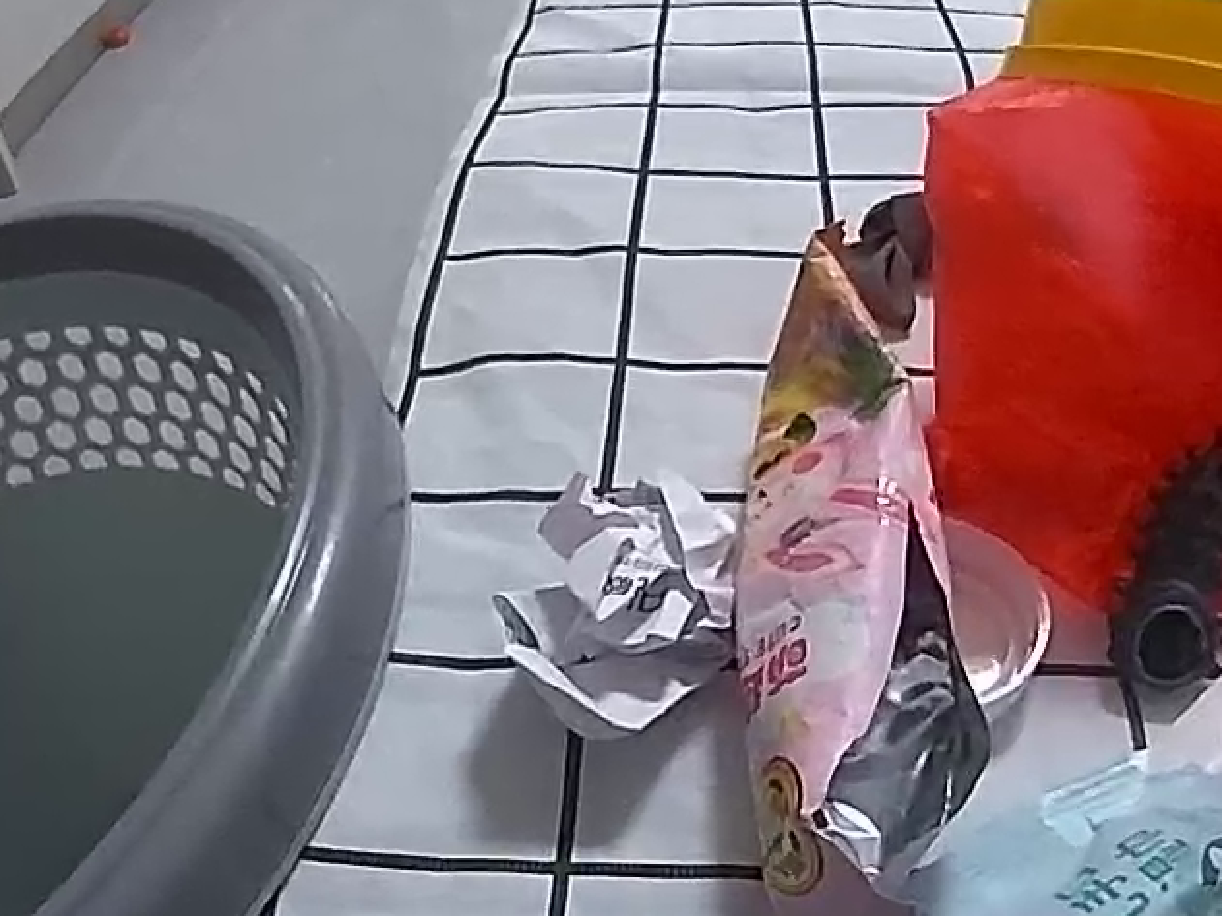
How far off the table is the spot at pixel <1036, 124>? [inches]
approximately 2.7 inches
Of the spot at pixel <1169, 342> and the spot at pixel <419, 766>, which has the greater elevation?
the spot at pixel <1169, 342>
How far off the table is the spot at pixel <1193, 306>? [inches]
approximately 2.0 inches
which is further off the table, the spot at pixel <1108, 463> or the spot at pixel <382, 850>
the spot at pixel <1108, 463>
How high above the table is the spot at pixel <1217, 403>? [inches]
approximately 1.2 inches
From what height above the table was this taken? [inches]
approximately 6.5 inches
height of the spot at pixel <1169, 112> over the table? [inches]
approximately 3.0 inches
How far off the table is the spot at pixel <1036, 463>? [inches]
approximately 1.0 inches
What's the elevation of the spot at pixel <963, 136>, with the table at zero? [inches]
approximately 2.5 inches
